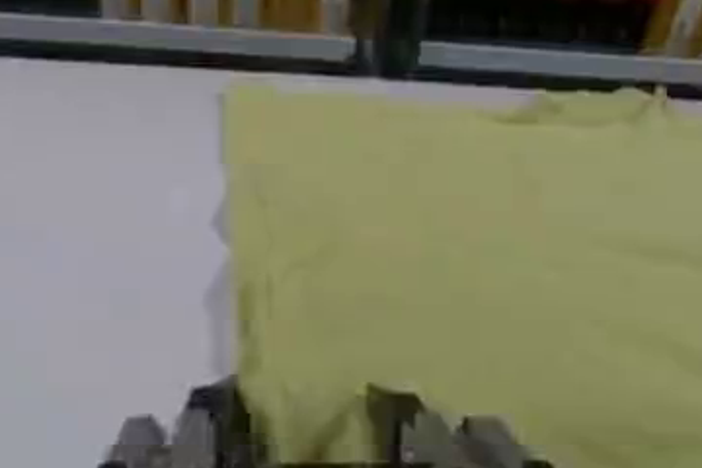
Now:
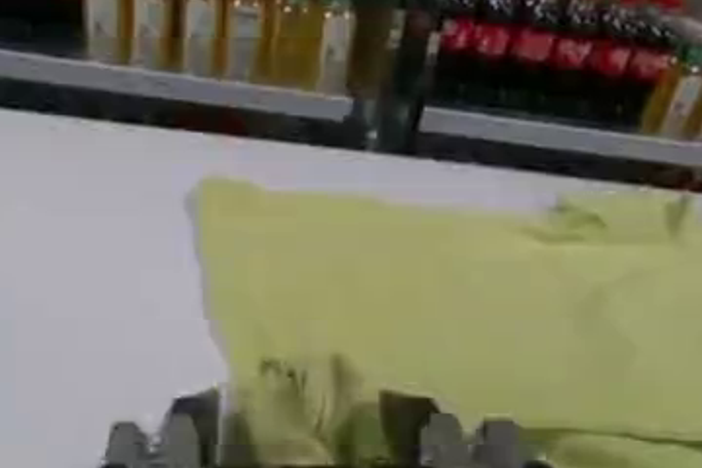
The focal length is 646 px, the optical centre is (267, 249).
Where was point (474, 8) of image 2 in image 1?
out of view
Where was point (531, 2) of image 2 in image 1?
out of view
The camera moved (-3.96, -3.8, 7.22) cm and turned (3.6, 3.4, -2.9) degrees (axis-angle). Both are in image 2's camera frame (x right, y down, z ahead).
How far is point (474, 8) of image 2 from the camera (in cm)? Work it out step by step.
In image 1: out of view, so can't triangulate
Estimated depth: about 101.9 cm
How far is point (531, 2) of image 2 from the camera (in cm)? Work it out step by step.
In image 1: out of view, so can't triangulate
Estimated depth: about 103.0 cm
